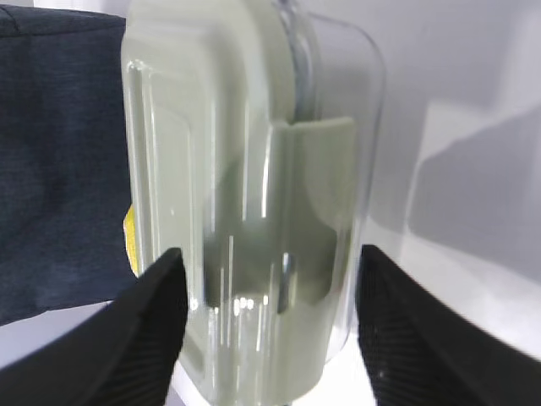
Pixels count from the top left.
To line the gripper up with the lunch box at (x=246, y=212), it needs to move 5 millimetres to the left.
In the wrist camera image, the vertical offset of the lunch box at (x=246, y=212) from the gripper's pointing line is 25 millimetres up.
